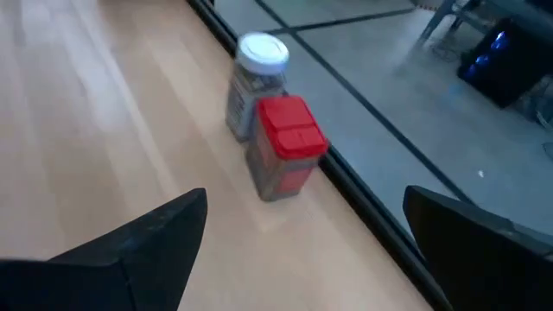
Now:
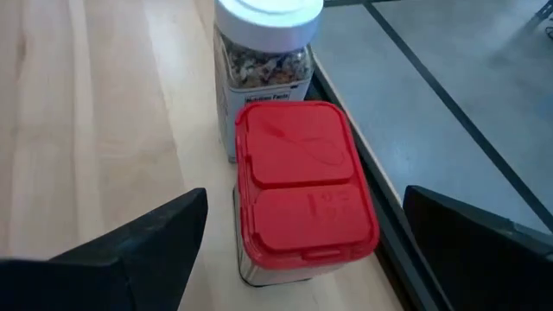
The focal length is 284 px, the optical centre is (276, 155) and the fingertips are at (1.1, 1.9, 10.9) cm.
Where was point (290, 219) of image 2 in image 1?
[291, 140]
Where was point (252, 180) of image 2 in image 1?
[272, 129]
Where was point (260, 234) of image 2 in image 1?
[282, 144]
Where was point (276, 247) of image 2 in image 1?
[289, 150]
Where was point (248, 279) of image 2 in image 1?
[263, 196]
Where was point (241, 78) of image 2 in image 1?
[254, 87]
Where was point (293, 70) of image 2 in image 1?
[277, 83]
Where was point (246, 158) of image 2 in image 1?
[267, 121]
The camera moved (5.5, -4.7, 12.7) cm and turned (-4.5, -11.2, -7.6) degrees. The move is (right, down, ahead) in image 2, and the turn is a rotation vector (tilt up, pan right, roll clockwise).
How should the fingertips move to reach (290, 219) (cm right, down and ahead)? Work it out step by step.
Match in image 1: (291, 140)
Lens distortion: small
With the camera's turn undone = (291, 140) rotated by (4.5, 11.2, 7.6) degrees = (352, 123)
Disparity in y = 123 - 219 = -96 px
Pixels from centre = 123 - 155 = -32 px
Depth = (focal length · move down - pixels from centre · move ahead) / disparity = (284 · (-4.7) - (-32) · 12.7) / (-96) = (-1334.8 - (-406.4)) / (-96) = -928.4 / (-96) = 9.7 cm
Right of the camera = (x - centre x) · depth / focal length = (290 - 276) · 9.7 / 284 = 0.5 cm
Down from the camera = (y - centre y) · depth / focal length = (219 - 155) · 9.7 / 284 = 2.2 cm
Offset = (right, down, depth) - fingertips = (0.5, 2.2, 9.7) - (1.1, 1.9, 10.9) = (-0.6, 0.3, -1.2) cm
Would the fingertips close on that exact spot? yes
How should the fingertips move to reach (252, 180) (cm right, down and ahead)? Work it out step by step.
Match in image 1: (272, 129)
Lens distortion: small
With the camera's turn undone = (272, 129) rotated by (4.5, 11.2, 7.6) degrees = (333, 109)
Disparity in x = 333 - 252 = 81 px
Pixels from centre = 333 - 276 = 57 px
Depth = (focal length · move right - pixels from centre · move ahead) / disparity = (284 · 5.5 - 57 · 12.7) / 81 = (1562 - 723.9) / 81 = 838.1 / 81 = 10.3 cm
Right of the camera = (x - centre x) · depth / focal length = (252 - 276) · 10.3 / 284 = -0.9 cm
Down from the camera = (y - centre y) · depth / focal length = (180 - 155) · 10.3 / 284 = 0.9 cm
Offset = (right, down, depth) - fingertips = (-0.9, 0.9, 10.3) - (1.1, 1.9, 10.9) = (-2.0, -1.0, -0.6) cm
Would the fingertips close on that exact spot? maybe
